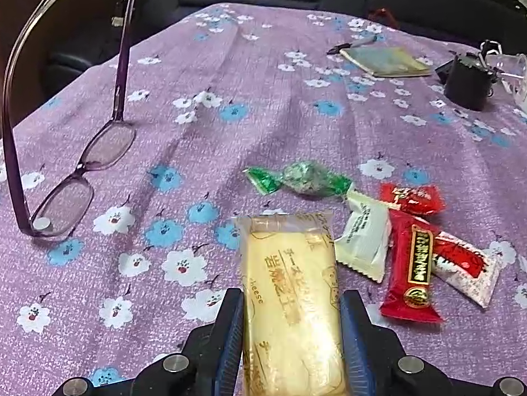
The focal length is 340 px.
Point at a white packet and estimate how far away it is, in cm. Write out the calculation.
Location: (366, 237)
Edge pixels: (343, 231), (388, 241)
Size in the image = sqrt((388 - 343)^2 + (241 - 231)^2) = 46 px
Actual size: about 2.6 cm
Distance from the camera = focal length * actual size / size in the image = 340 * 2.6 / 46 = 19.2 cm
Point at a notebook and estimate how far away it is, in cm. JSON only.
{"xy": [388, 61], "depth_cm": 41.9}
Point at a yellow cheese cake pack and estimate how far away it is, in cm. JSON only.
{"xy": [291, 304], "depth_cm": 11.6}
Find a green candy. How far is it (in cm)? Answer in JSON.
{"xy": [305, 179], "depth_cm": 21.3}
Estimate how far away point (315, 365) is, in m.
0.10
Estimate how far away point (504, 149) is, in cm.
30.0
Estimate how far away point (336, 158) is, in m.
0.25
